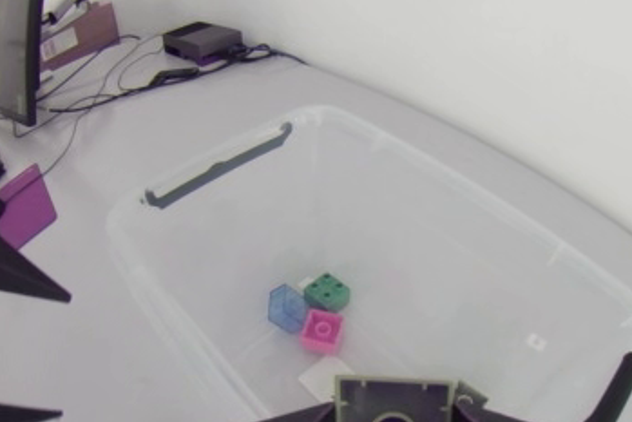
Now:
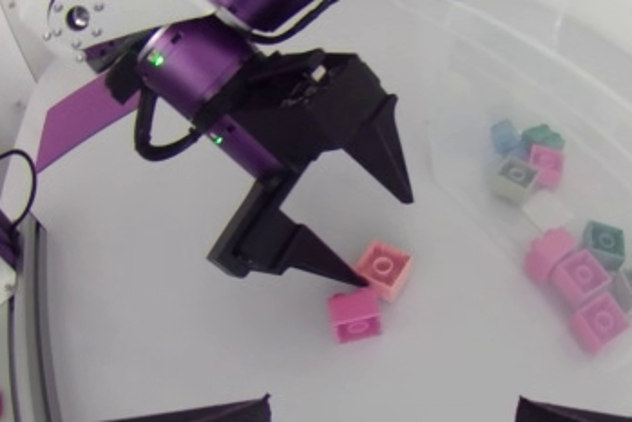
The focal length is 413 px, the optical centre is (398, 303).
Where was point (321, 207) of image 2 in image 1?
[126, 411]
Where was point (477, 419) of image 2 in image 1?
out of view
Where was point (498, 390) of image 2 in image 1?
out of view
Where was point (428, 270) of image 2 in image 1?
out of view
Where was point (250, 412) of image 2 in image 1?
on the gripper
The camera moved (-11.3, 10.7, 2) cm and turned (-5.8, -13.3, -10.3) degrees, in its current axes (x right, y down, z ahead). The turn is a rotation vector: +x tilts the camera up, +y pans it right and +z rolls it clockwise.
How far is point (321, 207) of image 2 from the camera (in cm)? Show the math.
In image 1: (126, 411)
Lens distortion: too large to triangulate
Depth: about 33.9 cm
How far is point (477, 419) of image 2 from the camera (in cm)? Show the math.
In image 1: out of view, so can't triangulate
Depth: about 25.3 cm
